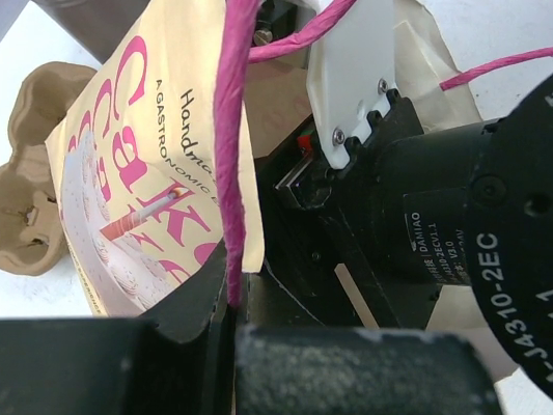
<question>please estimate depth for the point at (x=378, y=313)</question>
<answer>~15.8 centimeters.</answer>
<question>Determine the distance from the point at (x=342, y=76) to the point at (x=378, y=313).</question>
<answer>~8.9 centimeters.</answer>
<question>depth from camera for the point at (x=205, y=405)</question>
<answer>~6.0 centimeters.</answer>
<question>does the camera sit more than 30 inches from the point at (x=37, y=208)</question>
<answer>No.</answer>
